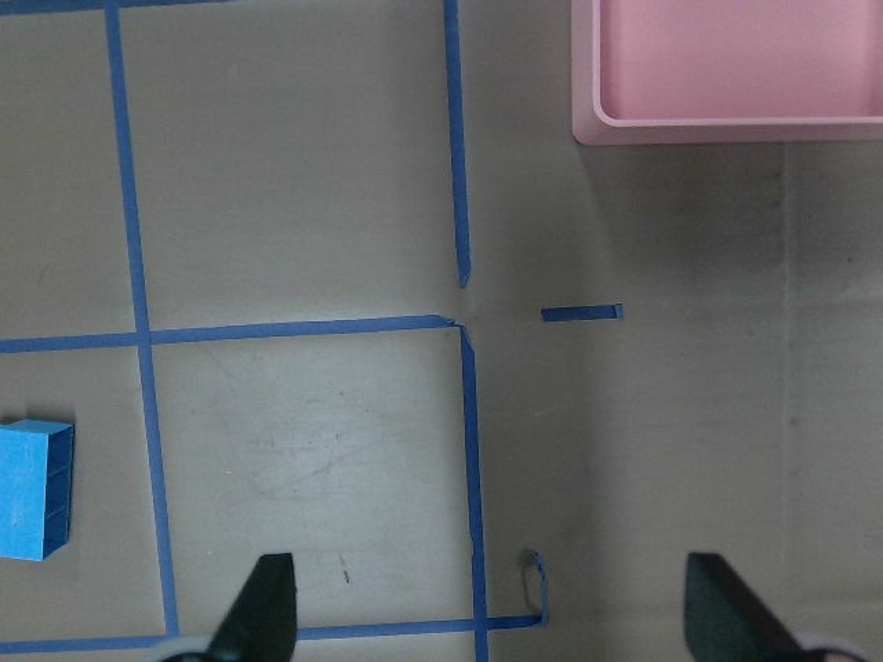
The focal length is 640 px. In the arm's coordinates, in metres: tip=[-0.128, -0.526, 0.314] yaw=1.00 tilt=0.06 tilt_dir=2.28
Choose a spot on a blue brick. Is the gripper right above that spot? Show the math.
Blue brick: pixel (35, 490)
Going straight down, the gripper lands at: (457, 388)
Error right in the image ≈ -0.302 m
Error up in the image ≈ -0.062 m
Image right, in the arm's axes = (cos(yaw), sin(yaw)) = (cos(1.00), sin(1.00)) = (0.540, 0.841)
Image up, in the arm's axes = (-sin(yaw), cos(yaw)) = (-0.841, 0.540)
Move = error right * image right + error up * image up = -0.302 * (0.540, 0.841) + (-0.062) * (-0.841, 0.540) = (-0.111, -0.287) m
New position = tip + move = (-0.128, -0.526) + (-0.111, -0.287) = (-0.239, -0.813) m
Distance to move = sqrt((-0.111)^2 + (-0.287)^2) = 0.308 m
Lined up (within 0.02 m)? 0.308 >= 0.02, so no
